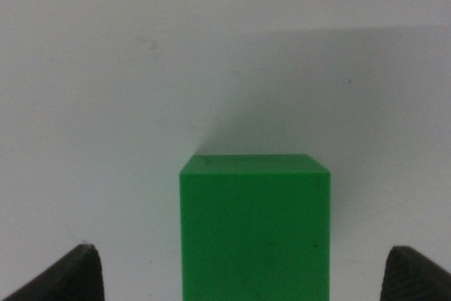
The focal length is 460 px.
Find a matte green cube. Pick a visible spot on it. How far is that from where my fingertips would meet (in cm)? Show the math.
Where the fingertips would meet: pixel (241, 283), depth: about 11.9 cm
Matte green cube: pixel (254, 196), depth: about 14.9 cm
Forward = object depth - fingertip depth = 14.9 - 11.9 = 3.0 cm
Right of the fingertips: about 0.6 cm
Down from the fingertips: about -2.0 cm
Straight-line distance = sqrt(forward^2 + right^2 + down^2) = sqrt(3.0^2 + 0.6^2 + (-2.0)^2) = 3.7 cm
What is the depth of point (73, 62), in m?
0.194
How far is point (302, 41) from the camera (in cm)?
19.2
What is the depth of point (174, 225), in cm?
20.3
